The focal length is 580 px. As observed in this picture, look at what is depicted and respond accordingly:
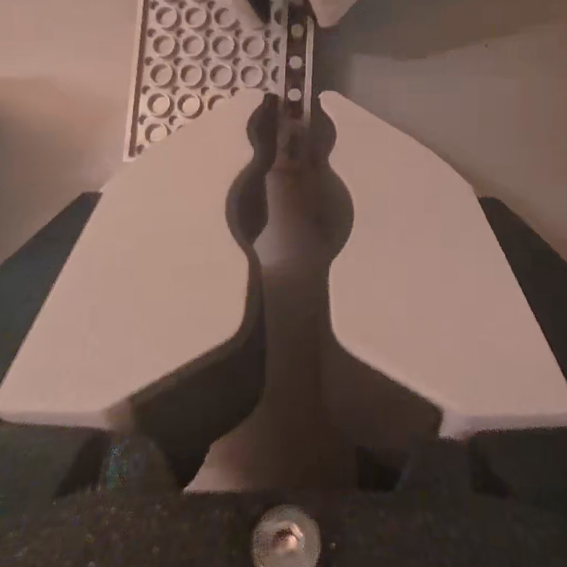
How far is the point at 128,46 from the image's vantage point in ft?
0.497

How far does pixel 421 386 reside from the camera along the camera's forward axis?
7.0 centimetres

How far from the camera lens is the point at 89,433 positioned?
0.068m

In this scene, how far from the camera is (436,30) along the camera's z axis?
0.141m

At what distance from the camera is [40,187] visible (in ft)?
0.516

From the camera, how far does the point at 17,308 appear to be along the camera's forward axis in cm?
7.8

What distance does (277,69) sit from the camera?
14.2cm
